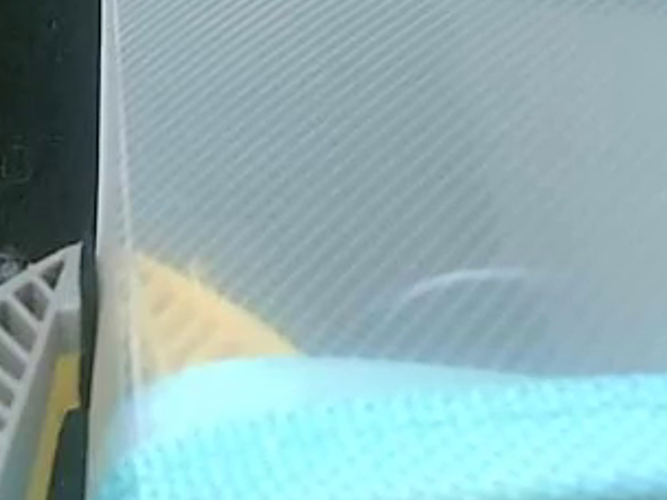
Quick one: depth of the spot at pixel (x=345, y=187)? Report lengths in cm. 20
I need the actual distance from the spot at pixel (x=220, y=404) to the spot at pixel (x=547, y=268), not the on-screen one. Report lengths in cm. 12
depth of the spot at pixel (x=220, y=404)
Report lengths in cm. 9
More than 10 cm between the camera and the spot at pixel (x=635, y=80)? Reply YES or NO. YES
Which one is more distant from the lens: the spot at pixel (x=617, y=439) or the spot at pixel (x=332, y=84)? spot at pixel (x=332, y=84)
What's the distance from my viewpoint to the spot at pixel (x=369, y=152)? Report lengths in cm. 21
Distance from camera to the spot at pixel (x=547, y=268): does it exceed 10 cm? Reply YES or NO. YES
